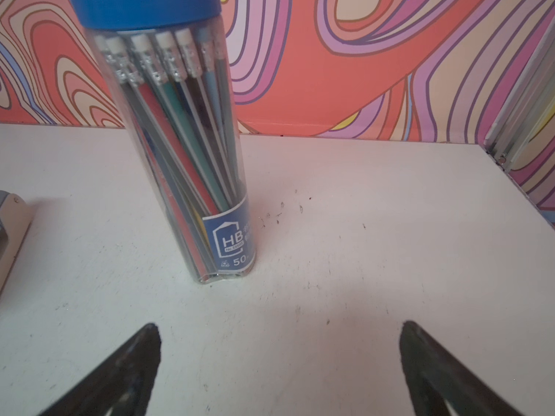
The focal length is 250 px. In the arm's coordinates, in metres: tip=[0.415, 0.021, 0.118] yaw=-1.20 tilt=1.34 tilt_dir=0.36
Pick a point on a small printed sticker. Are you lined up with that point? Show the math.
Small printed sticker: pixel (228, 229)
Spot straight below the gripper: (281, 413)
Error right in the picture ≈ -0.043 m
Error up in the picture ≈ 0.093 m
Picture right, in the arm's axes = (cos(yaw), sin(yaw)) = (cos(-1.20), sin(-1.20)) = (0.362, -0.932)
Picture up, in the arm's axes = (-sin(yaw), cos(yaw)) = (0.932, 0.362)
Move = error right · picture right + error up · picture up = -0.043 · (0.362, -0.932) + 0.093 · (0.932, 0.362) = (0.071, 0.074) m
New position = tip + move = (0.415, 0.021) + (0.071, 0.074) = (0.486, 0.095) m
Length of the move = √(0.071² + 0.074²) = 0.103 m
Lined up (within 0.02 m)? 0.103 ≥ 0.02, so no
